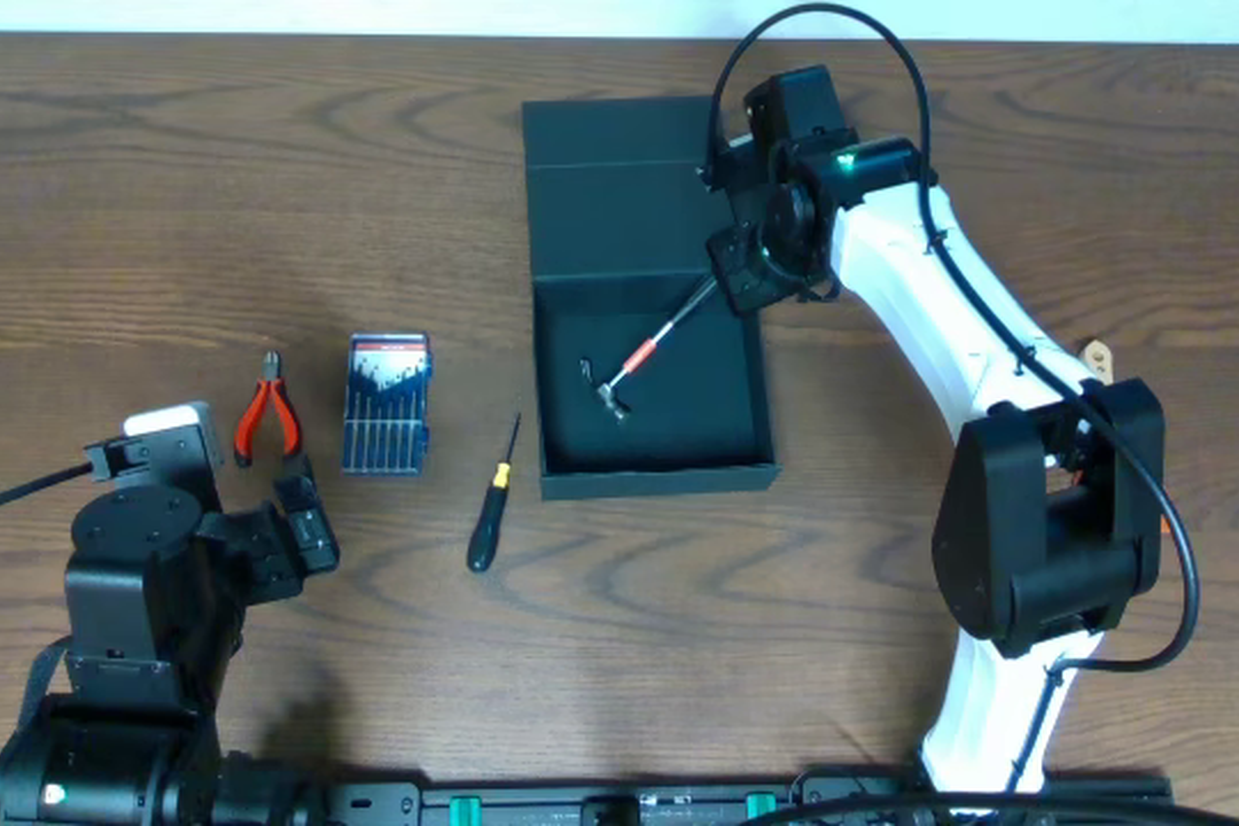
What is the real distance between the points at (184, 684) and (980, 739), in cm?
44.7
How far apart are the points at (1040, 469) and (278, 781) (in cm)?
51.1
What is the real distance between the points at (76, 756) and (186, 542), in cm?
10.2
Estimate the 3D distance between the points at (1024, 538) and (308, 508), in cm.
39.8
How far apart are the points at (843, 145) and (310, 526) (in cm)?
42.0
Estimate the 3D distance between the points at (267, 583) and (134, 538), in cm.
15.0
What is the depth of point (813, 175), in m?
0.632
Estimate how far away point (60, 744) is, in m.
0.463
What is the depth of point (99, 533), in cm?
48.3
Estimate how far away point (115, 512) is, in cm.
49.7
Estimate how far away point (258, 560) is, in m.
0.615
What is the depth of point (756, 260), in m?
0.789
